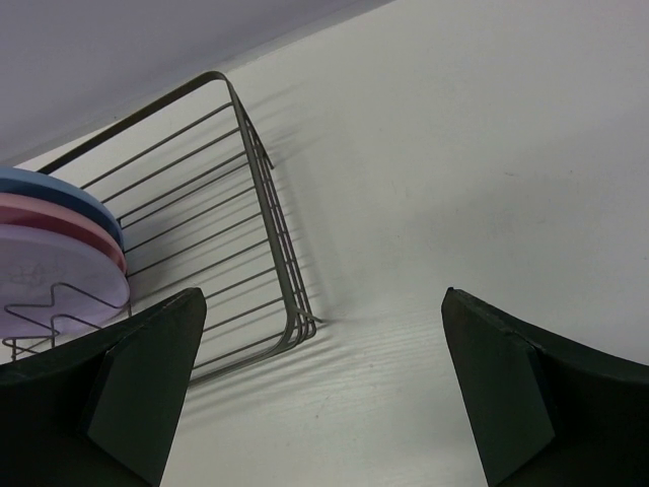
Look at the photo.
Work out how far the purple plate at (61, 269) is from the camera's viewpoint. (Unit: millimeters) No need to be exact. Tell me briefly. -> Looks like 351 mm.
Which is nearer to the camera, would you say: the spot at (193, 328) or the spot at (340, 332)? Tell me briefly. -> That would be the spot at (193, 328).
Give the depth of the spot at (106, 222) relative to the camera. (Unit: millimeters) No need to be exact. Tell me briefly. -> Somewhere near 379 mm.
